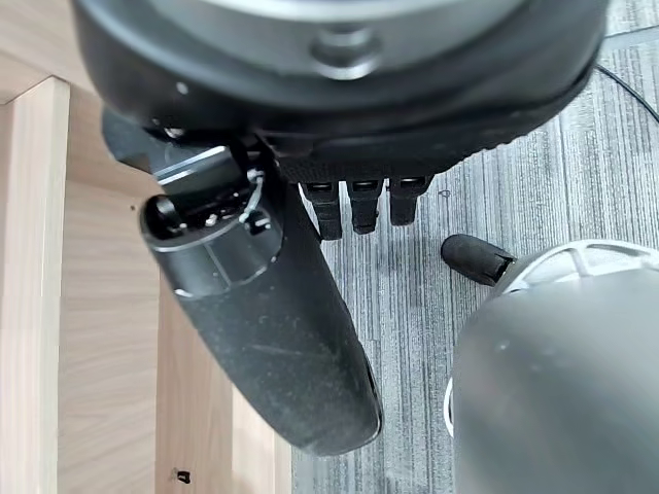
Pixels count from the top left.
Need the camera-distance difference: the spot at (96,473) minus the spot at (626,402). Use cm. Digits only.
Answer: 45.6
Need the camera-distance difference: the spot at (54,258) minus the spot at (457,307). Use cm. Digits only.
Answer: -25.2
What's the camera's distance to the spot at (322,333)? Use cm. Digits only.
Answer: 7.6
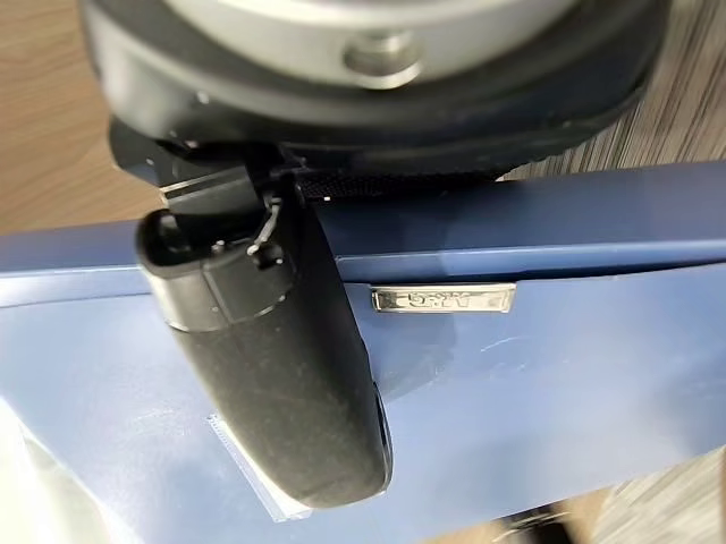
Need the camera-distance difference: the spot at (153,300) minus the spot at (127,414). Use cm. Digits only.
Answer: -3.5
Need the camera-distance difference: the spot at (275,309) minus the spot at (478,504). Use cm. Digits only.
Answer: -13.5
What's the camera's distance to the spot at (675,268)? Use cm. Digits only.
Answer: 11.0
